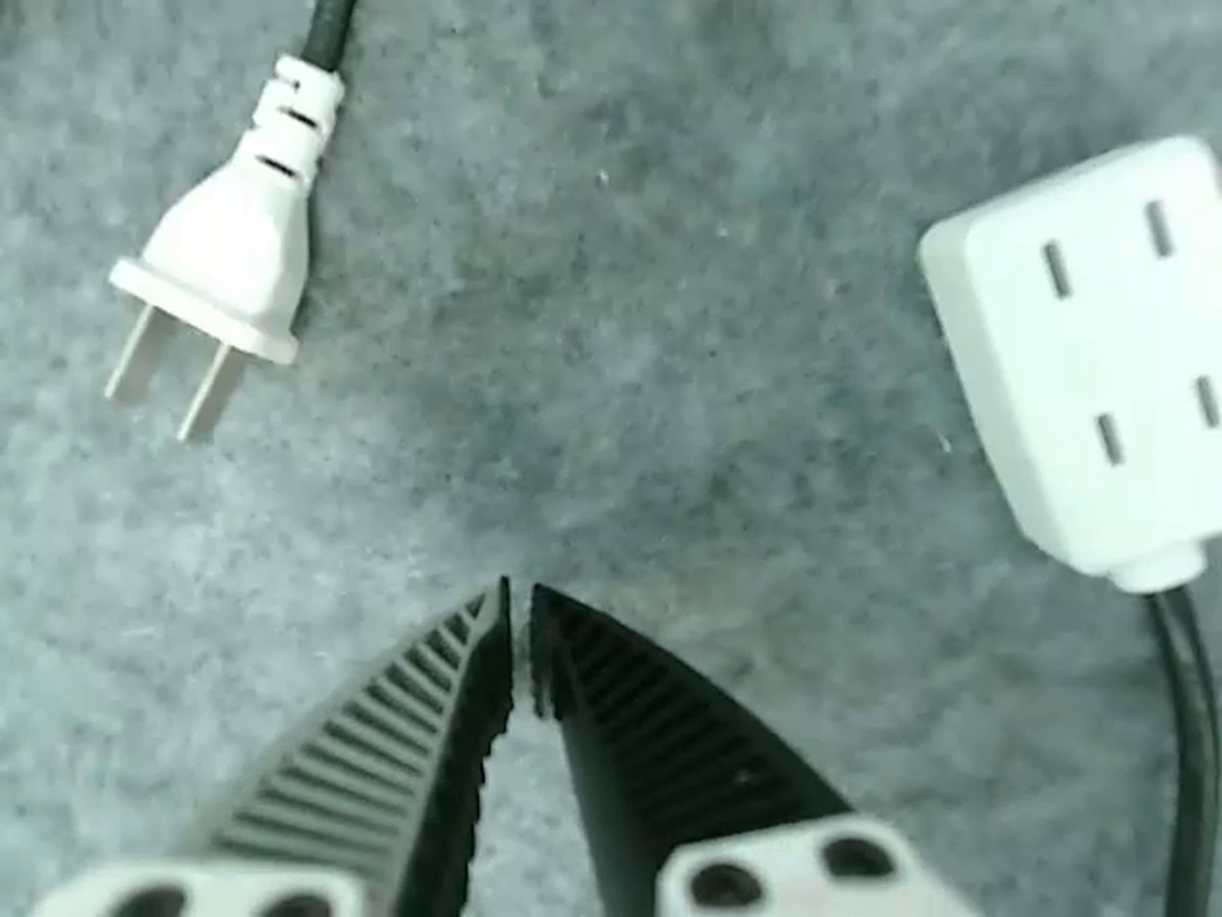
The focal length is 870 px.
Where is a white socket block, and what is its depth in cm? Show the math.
Pixel: (1098, 402)
Opposite edges: (1055, 174), (1189, 579)
Apparent size = sqrt((1189 - 1055)^2 + (579 - 174)^2) = 427 px
Physical size: about 5.1 cm
Distance = focal length * physical size / apparent size = 870 * 5.1 / 427 = 10.4 cm
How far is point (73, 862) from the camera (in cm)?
13.8
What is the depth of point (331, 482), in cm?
11.9
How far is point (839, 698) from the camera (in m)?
0.12
